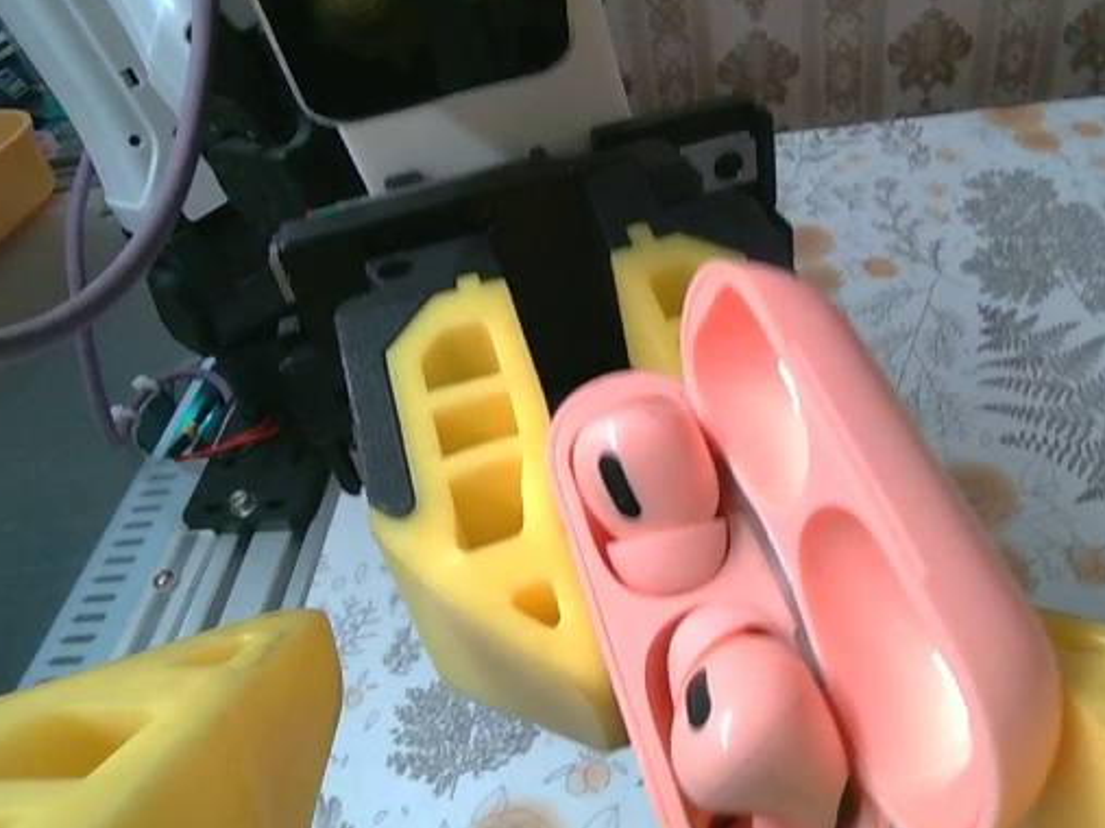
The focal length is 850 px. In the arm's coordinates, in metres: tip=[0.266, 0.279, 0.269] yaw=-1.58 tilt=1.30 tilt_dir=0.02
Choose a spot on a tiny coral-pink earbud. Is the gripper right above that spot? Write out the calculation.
Tiny coral-pink earbud: pixel (644, 465)
Going straight down, the gripper lands at: (644, 646)
Error right in the picture ≈ 0.002 m
Error up in the picture ≈ 0.011 m
Picture right, in the arm's axes = (cos(yaw), sin(yaw)) = (cos(-1.58), sin(-1.58)) = (-0.009, -1.000)
Picture up, in the arm's axes = (-sin(yaw), cos(yaw)) = (1.000, -0.009)
Move = error right × picture right + error up × picture up = 0.002 × (-0.009, -1.000) + 0.011 × (1.000, -0.009) = (0.011, -0.002) m
New position = tip + move = (0.266, 0.279) + (0.011, -0.002) = (0.277, 0.277) m
Distance to move = √(0.011² + (-0.002)²) = 0.011 m
Lined up (within 0.02 m)? 0.011 < 0.02, so yes
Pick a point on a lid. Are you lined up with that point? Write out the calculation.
Lid: pixel (968, 768)
Going straight down, the gripper lands at: (644, 646)
Error right in the picture ≈ 0.027 m
Error up in the picture ≈ -0.021 m
Picture right, in the arm's axes = (cos(yaw), sin(yaw)) = (cos(-1.58), sin(-1.58)) = (-0.009, -1.000)
Picture up, in the arm's axes = (-sin(yaw), cos(yaw)) = (1.000, -0.009)
Move = error right × picture right + error up × picture up = 0.027 × (-0.009, -1.000) + (-0.021) × (1.000, -0.009) = (-0.021, -0.027) m
New position = tip + move = (0.266, 0.279) + (-0.021, -0.027) = (0.245, 0.252) m
Distance to move = √((-0.021)² + (-0.027)²) = 0.034 m
Lined up (within 0.02 m)? 0.034 ≥ 0.02, so no
